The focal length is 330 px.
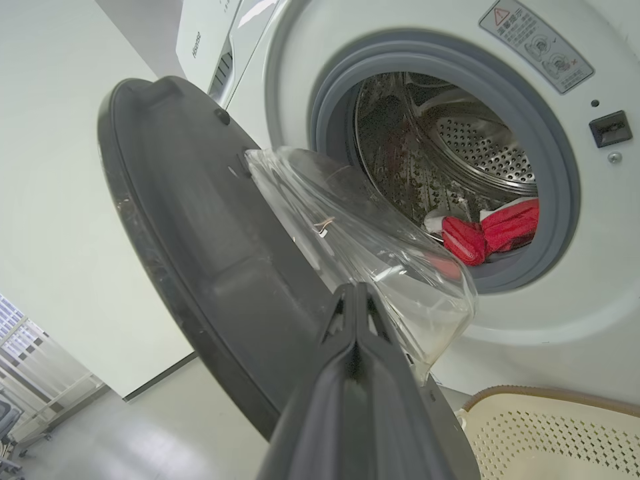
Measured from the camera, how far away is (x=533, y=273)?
12.67 inches

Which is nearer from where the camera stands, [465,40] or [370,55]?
[465,40]

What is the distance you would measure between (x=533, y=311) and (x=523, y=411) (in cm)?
18.0

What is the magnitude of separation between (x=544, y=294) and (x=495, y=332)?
0.12 m

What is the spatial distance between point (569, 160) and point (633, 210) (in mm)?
58

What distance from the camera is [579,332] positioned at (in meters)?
0.32

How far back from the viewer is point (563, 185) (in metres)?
0.24

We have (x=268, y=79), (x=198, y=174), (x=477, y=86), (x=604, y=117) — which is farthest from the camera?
(x=268, y=79)

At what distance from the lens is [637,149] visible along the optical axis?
0.20 m

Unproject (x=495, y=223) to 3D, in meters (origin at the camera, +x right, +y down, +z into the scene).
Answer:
(0.229, -0.022, 0.417)

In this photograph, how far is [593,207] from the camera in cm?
24.0

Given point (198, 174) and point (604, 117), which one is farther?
point (604, 117)

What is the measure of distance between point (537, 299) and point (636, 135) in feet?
0.67

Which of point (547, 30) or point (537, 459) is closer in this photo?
point (547, 30)

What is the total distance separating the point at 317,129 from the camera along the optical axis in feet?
1.31

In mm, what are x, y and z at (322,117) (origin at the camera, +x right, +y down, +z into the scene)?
(2, -144, 387)

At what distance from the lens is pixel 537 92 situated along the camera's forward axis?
21.8cm

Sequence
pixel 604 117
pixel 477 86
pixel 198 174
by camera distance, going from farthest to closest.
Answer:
pixel 477 86 > pixel 604 117 > pixel 198 174

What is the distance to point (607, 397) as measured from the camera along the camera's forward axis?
339mm

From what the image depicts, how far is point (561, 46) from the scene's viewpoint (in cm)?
19.1

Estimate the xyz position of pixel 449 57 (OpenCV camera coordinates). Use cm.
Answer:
(9.9, -14.1, 24.5)

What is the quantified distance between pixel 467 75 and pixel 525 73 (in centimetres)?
4.1

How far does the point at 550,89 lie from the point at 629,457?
428 mm
